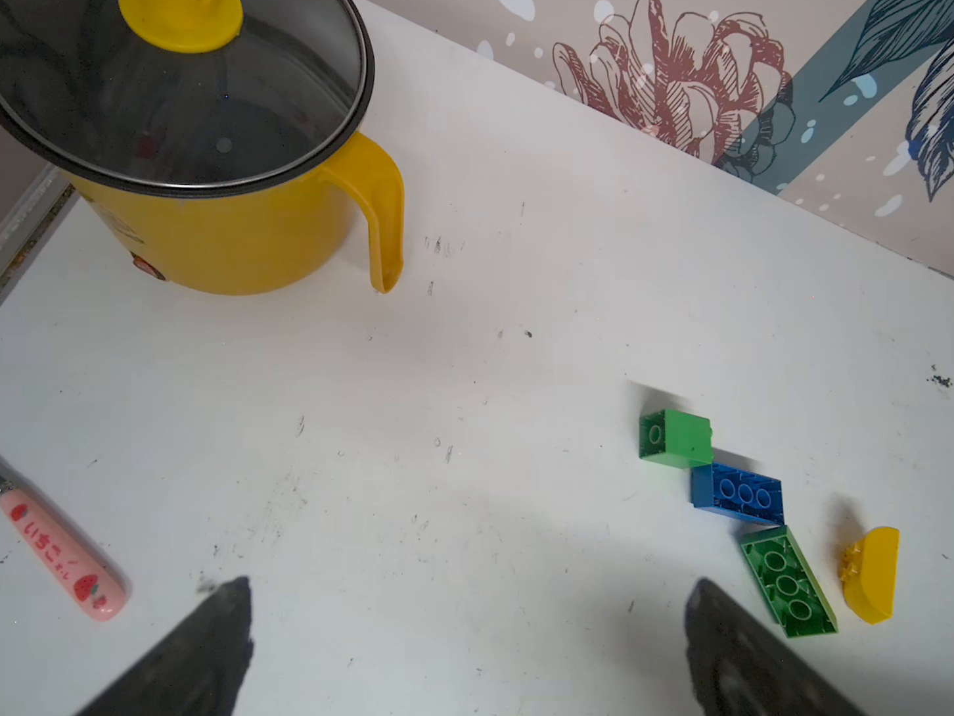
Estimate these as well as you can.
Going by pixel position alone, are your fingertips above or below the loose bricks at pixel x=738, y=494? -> below
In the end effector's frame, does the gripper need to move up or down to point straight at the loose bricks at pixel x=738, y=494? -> down
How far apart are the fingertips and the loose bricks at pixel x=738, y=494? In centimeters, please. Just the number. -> 31.4
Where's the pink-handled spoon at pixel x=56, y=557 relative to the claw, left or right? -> left
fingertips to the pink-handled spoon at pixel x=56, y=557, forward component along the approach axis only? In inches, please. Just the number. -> 3.7
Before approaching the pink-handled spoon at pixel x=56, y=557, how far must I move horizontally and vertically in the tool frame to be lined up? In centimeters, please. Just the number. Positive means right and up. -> (-20.6, -10.1)
